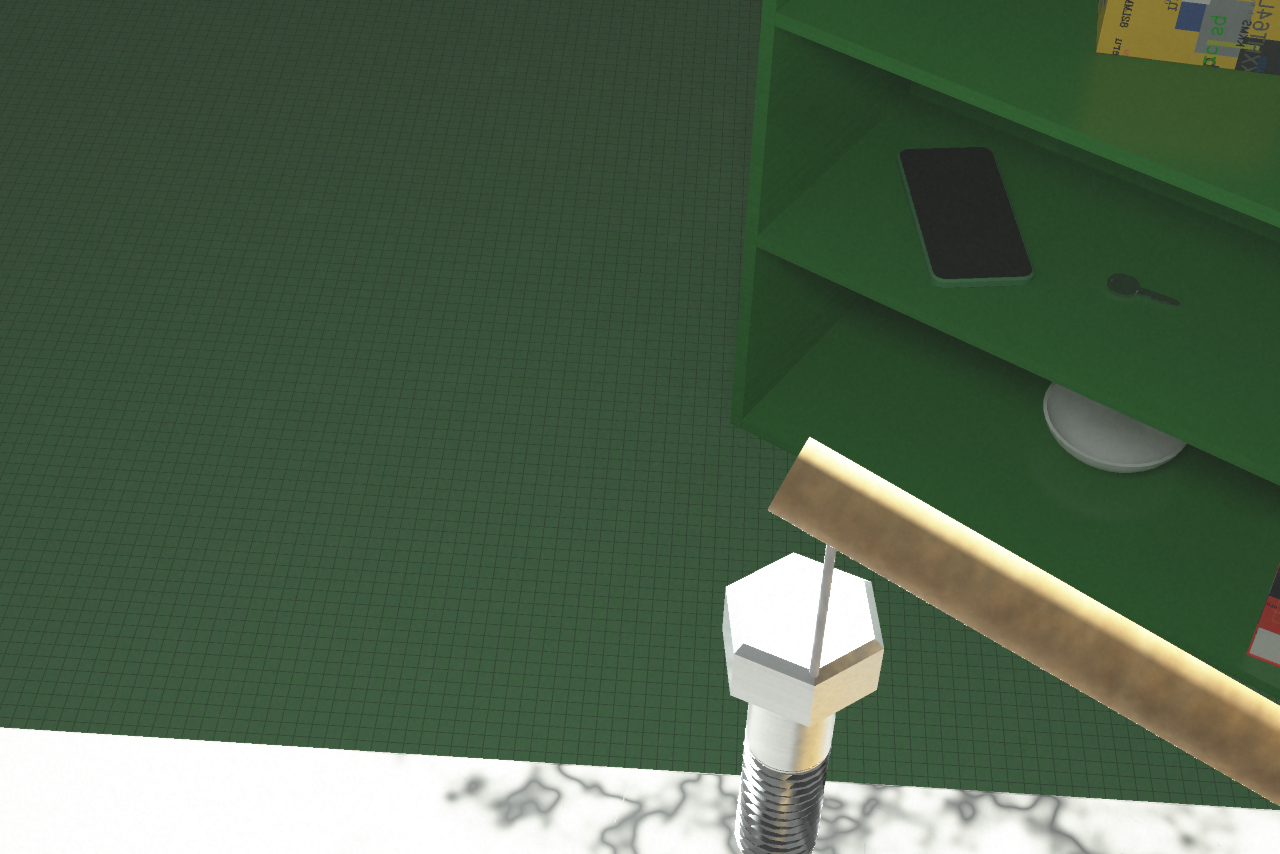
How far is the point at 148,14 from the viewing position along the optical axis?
1.921 m

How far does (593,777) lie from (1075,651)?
0.963 ft

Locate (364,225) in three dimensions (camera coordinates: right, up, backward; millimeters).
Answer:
(-245, 179, -1690)

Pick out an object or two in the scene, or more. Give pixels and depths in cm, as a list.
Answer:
- bolt (790,694): 31.2 cm

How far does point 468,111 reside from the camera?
1.815 meters

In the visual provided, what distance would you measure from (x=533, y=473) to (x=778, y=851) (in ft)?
3.709

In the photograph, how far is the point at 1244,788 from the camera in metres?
1.284

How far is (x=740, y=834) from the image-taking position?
359 mm

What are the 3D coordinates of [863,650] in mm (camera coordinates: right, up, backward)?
(37, -37, -312)

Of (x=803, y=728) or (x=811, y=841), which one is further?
(x=811, y=841)

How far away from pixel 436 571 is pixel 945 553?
115.4 cm

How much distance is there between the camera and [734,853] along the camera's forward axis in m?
0.528

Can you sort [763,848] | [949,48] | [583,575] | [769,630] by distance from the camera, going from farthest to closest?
1. [583,575]
2. [949,48]
3. [763,848]
4. [769,630]

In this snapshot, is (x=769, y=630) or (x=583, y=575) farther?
(x=583, y=575)

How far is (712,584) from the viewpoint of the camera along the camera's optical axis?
1.402 meters

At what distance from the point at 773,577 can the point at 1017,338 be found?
101.5cm

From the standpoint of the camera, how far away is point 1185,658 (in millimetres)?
271

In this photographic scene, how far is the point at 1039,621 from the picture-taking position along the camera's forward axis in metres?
0.270
